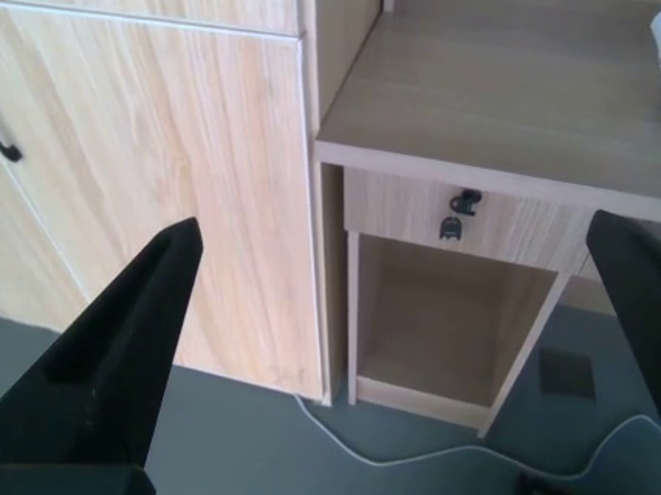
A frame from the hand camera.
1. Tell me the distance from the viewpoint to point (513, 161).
around 52.1cm
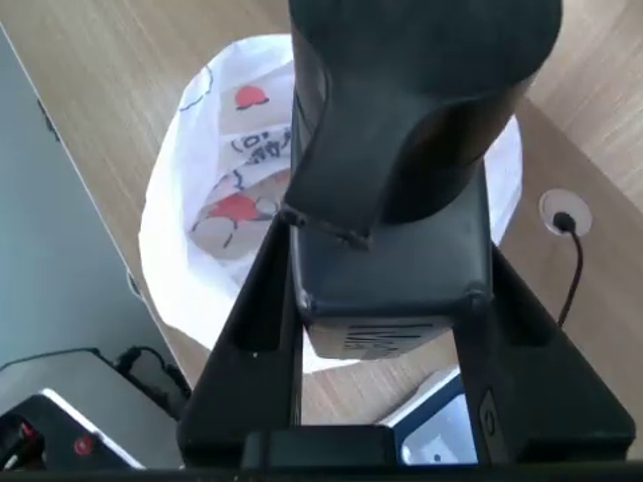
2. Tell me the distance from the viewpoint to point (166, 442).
around 76.7cm
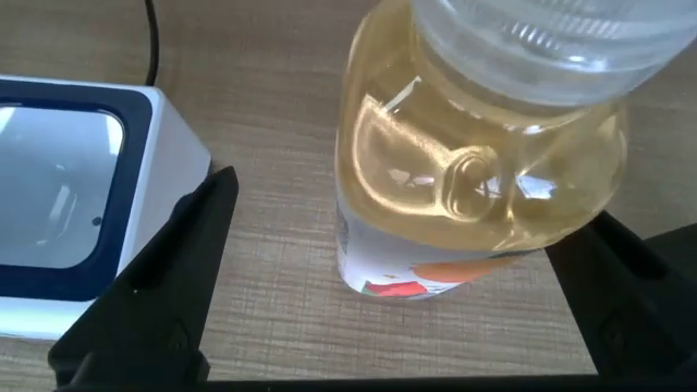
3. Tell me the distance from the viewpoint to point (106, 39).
around 24.5cm
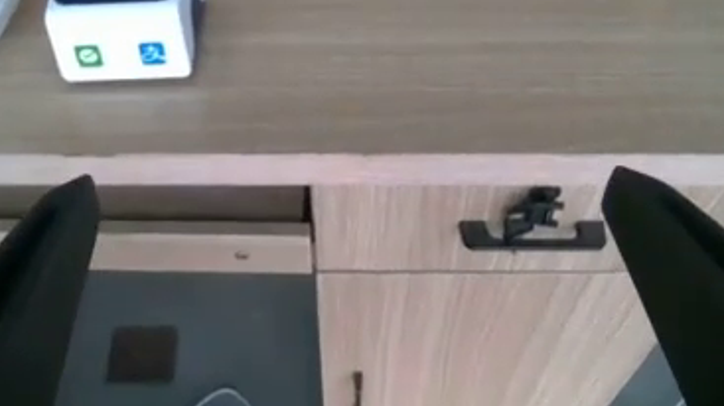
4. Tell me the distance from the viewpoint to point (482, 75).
around 47.2cm
